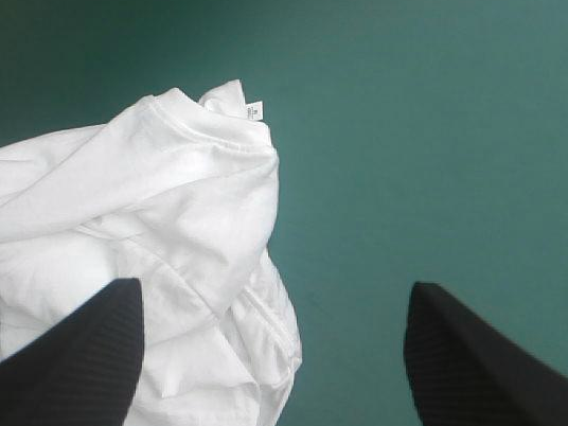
The T-shirt at (145, 237): still ahead of the fingertips after they advance 300 mm in the direction they face? Reply YES or NO.

NO

To center the gripper on the T-shirt at (145, 237), go left or right? Reply in plain English.

Left, that's it.

